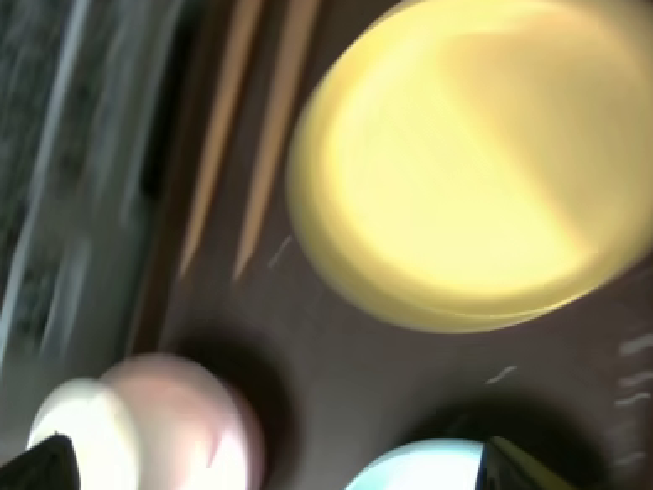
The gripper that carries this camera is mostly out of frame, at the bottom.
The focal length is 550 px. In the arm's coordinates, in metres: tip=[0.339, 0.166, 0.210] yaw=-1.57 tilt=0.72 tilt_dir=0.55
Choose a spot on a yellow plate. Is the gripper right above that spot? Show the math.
Yellow plate: pixel (497, 146)
Where the gripper would land: (438, 414)
Gap right in the picture ≈ 0.037 m
Gap up in the picture ≈ 0.141 m
Picture right, in the arm's axes = (cos(yaw), sin(yaw)) = (cos(-1.57), sin(-1.57)) = (0.001, -1.000)
Picture up, in the arm's axes = (-sin(yaw), cos(yaw)) = (1.000, 0.001)
Move = gap right · picture right + gap up · picture up = 0.037 · (0.001, -1.000) + 0.141 · (1.000, 0.001) = (0.141, -0.037) m
Target = tip + move = (0.339, 0.166) + (0.141, -0.037) = (0.480, 0.129) m
Distance to move = √(0.141² + (-0.037)²) = 0.146 m
Lined up (within 0.02 m)? 0.146 ≥ 0.02, so no
